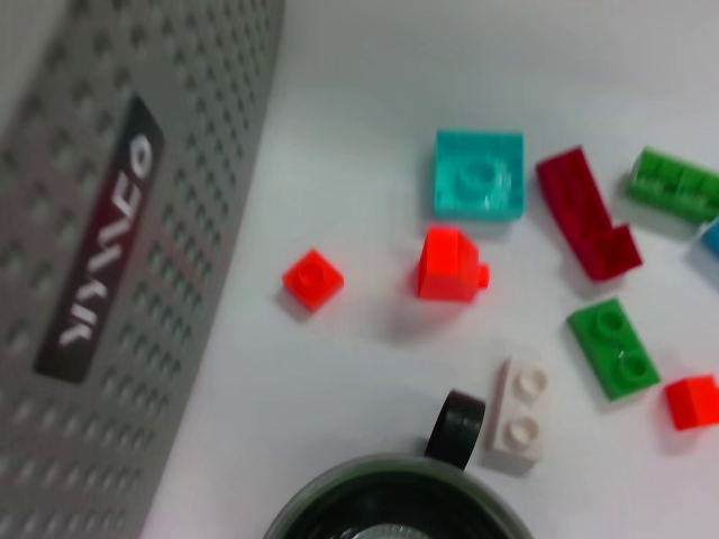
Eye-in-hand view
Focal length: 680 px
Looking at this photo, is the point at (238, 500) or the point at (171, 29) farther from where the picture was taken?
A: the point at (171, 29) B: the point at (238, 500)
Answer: B
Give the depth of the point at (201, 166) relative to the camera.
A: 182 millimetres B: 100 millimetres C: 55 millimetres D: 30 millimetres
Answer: A
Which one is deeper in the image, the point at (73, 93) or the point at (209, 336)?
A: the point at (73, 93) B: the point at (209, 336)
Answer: B
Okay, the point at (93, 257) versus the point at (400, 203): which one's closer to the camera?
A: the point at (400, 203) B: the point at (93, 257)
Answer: B
